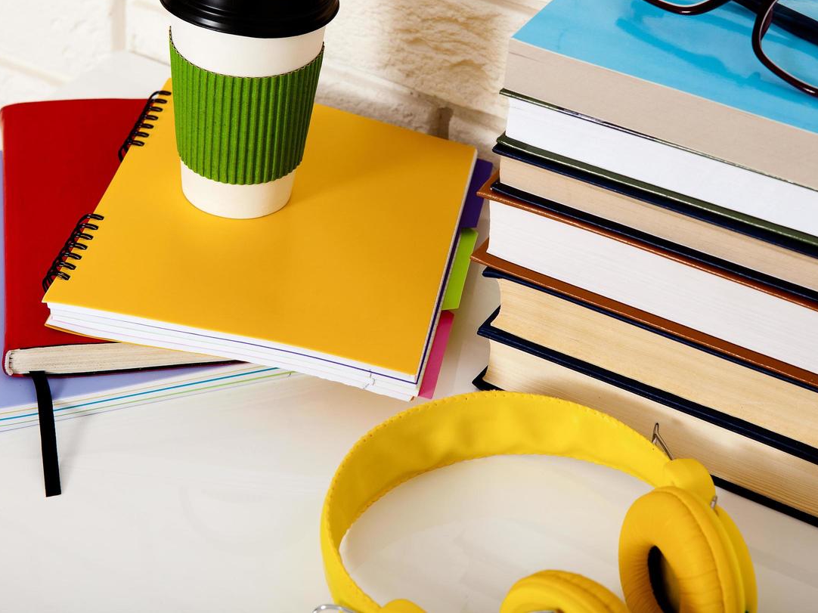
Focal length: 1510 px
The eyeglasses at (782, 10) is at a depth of 64.7cm.
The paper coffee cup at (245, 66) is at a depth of 69.2cm.
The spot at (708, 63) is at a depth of 61.1cm.
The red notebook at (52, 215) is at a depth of 75.5cm.
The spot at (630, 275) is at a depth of 64.5cm.
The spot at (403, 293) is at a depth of 71.6cm.
